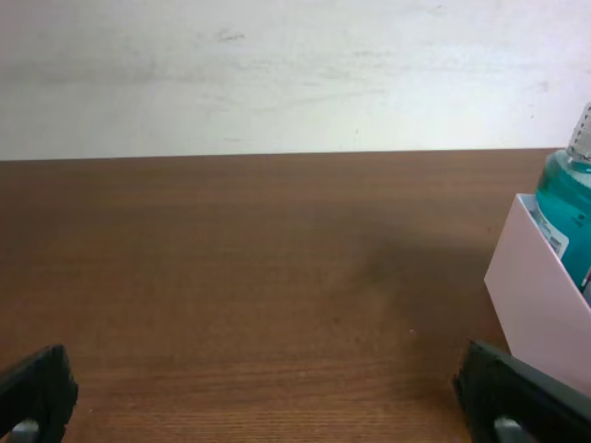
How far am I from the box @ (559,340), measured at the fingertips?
It's 253 mm.
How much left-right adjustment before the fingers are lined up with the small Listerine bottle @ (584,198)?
199 mm right.
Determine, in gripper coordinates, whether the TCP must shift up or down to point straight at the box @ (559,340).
Shift down.
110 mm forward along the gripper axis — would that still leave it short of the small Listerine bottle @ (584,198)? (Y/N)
Y
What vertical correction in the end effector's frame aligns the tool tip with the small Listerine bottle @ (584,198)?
Move the gripper 25 mm down.
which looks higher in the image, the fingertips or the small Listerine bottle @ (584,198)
In the image, the small Listerine bottle @ (584,198) appears higher than the fingertips.
